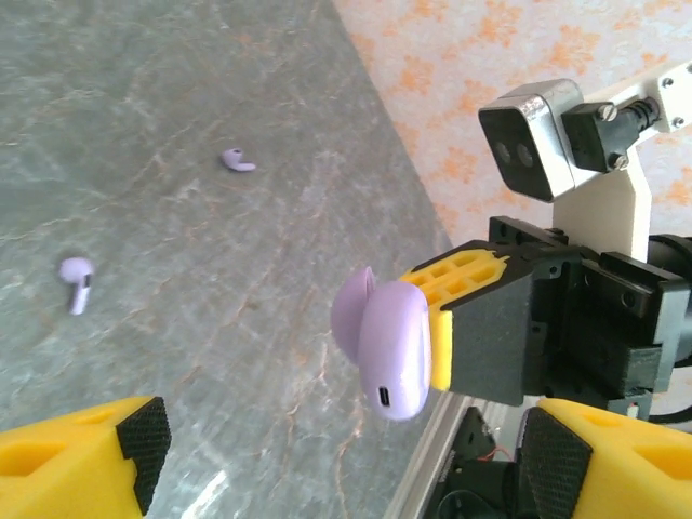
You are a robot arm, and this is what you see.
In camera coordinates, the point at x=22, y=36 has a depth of 262mm.
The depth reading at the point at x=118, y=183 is 283mm.
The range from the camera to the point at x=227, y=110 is 371mm.
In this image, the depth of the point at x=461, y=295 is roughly 165mm.
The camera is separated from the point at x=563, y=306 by 169mm.
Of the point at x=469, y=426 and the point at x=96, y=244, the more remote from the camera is the point at x=469, y=426.
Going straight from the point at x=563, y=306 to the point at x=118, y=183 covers 273mm.
